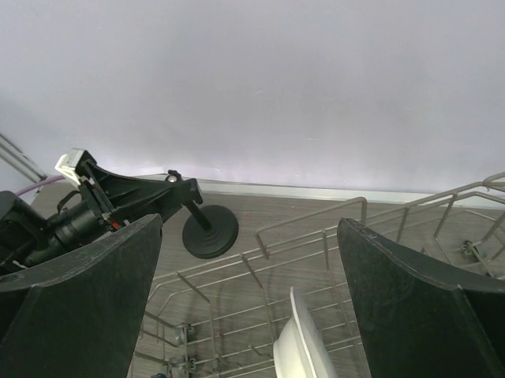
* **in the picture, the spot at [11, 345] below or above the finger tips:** below
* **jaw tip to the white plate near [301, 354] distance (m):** 0.174
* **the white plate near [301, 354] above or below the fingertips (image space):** below
